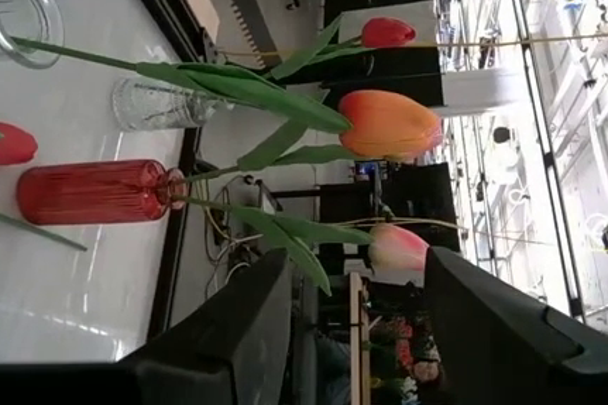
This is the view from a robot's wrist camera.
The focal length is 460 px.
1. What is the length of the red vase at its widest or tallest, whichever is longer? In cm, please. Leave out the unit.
14.0
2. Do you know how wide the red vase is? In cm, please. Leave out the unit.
5.0
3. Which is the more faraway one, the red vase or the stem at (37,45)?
red vase
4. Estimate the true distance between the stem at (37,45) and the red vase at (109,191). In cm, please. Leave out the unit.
15.1
